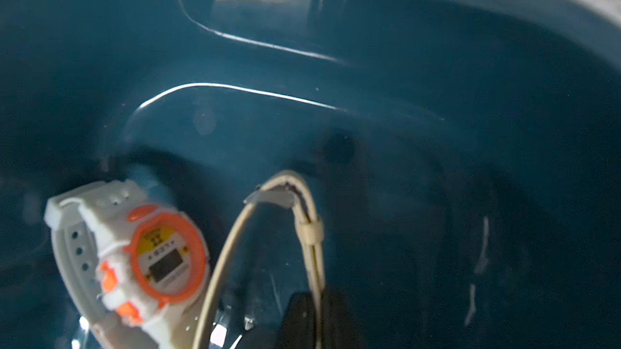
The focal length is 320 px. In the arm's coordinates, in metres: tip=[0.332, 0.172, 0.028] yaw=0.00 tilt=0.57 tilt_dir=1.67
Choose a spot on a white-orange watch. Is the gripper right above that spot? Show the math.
White-orange watch: pixel (155, 256)
Spot straight below the gripper: (312, 291)
Error right in the picture ≈ -0.044 m
Error up in the picture ≈ 0.016 m
Picture right, in the arm's axes = (cos(yaw), sin(yaw)) = (cos(0.00), sin(0.00)) = (1.000, 0.000)
Picture up, in the arm's axes = (-sin(yaw), cos(yaw)) = (0.000, 1.000)
Move = error right * picture right + error up * picture up = -0.044 * (1.000, 0.000) + 0.016 * (0.000, 1.000) = (-0.044, 0.016) m
Goal = tip + move = (0.332, 0.172) + (-0.044, 0.016) = (0.288, 0.188) m
Distance to move = sqrt((-0.044)^2 + 0.016^2) = 0.047 m
Lined up (within 0.02 m)? 0.047 >= 0.02, so no
